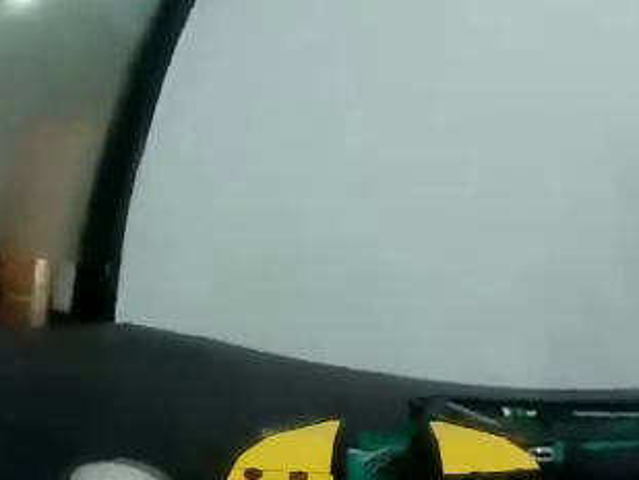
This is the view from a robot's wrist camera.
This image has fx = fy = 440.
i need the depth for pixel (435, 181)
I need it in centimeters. 64.0
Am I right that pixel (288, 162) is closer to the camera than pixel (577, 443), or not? no
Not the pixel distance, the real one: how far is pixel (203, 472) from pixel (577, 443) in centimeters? 23.2
